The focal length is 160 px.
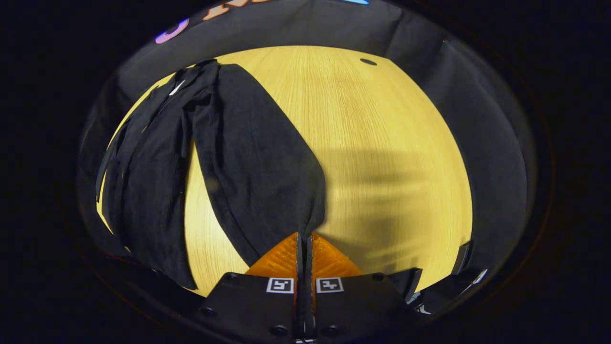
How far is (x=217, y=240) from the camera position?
141 mm

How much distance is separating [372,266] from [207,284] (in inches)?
7.99

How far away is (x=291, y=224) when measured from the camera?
0.473 feet

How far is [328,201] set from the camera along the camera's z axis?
170mm

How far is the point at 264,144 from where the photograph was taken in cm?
16.4

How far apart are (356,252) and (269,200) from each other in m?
0.12

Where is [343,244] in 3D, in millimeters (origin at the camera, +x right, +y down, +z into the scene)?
(46, 72, 158)

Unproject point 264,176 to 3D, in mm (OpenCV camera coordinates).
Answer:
(-38, -13, 156)

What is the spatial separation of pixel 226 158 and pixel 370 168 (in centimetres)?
17.2

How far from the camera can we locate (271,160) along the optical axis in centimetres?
16.1

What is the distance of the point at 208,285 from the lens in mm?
127

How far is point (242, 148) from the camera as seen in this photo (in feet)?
0.53

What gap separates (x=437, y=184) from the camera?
181mm

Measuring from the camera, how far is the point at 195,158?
167 millimetres

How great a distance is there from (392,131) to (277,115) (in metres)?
0.17

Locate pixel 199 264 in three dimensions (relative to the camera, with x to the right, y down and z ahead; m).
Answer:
(-0.122, 0.105, 0.134)

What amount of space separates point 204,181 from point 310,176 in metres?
0.12

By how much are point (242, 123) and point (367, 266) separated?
9.76 inches
